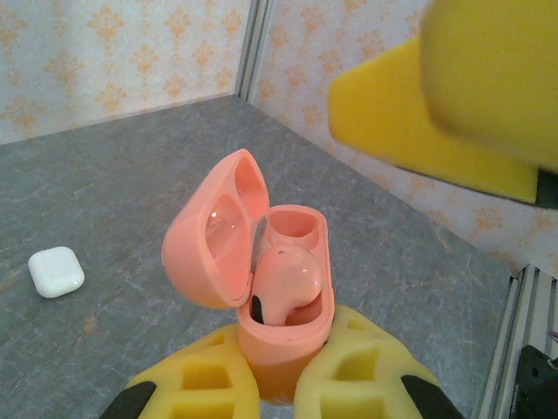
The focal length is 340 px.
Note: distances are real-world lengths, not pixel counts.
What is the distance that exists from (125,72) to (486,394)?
2.404ft

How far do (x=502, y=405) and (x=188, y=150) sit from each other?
1.919 feet

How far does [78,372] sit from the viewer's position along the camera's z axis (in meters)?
0.313

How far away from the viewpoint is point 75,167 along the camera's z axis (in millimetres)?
513

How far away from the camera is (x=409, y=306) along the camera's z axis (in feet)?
1.568

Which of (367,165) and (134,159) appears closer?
(134,159)

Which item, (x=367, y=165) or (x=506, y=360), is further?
(x=367, y=165)

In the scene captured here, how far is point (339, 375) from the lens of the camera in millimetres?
65

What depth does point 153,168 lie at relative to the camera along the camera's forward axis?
55.8 cm

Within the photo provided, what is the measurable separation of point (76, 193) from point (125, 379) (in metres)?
0.276

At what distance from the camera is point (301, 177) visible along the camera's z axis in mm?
647

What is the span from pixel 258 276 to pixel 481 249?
2.397 ft

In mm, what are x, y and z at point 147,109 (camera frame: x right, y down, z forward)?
(-257, -204, 692)

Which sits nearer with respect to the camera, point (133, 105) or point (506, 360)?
point (506, 360)

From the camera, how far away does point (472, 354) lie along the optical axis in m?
0.444

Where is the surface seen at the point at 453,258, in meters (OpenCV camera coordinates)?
(0.307, 0.083, 0.585)

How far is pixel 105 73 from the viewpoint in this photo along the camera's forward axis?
58.9cm

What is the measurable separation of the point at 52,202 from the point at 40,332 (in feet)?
0.619

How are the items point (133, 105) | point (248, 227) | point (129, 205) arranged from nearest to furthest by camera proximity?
point (248, 227), point (129, 205), point (133, 105)

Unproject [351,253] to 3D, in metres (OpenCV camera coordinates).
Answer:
(0.119, 0.067, 0.528)

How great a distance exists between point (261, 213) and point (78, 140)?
0.570 metres

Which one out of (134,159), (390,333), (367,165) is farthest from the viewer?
(367,165)

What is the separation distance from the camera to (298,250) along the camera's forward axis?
75mm
